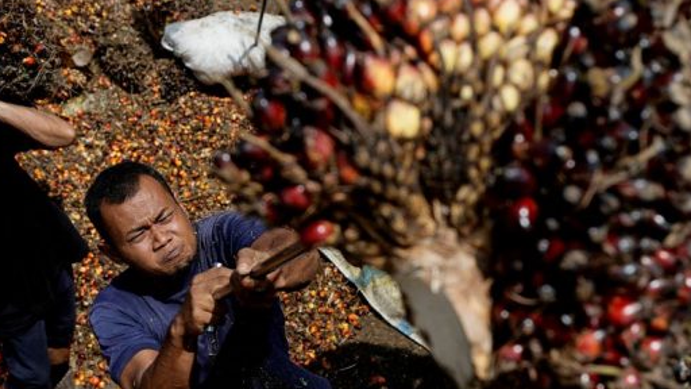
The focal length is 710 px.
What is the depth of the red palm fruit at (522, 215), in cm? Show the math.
Endpoints: (526, 196), (526, 230)
Actual size ≈ 6.5 cm
Size in the image = 230 − 196 = 34 px
Depth = focal length × actual size ÷ size in the image = 710 × 6.5 ÷ 34 = 135.7 cm
